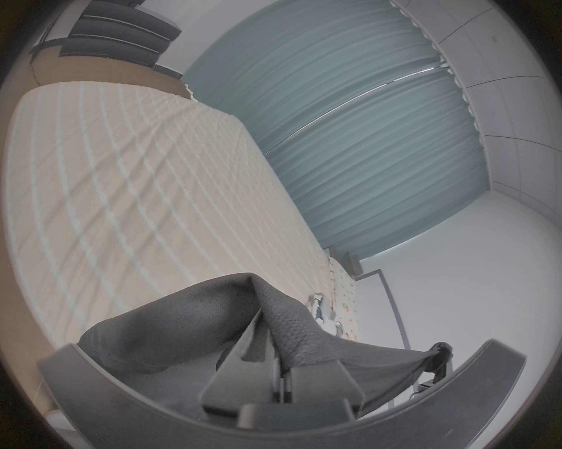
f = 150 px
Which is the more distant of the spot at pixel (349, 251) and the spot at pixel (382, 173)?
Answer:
the spot at pixel (349, 251)
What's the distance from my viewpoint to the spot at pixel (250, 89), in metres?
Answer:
1.27 metres
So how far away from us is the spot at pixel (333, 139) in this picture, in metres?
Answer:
1.33 metres
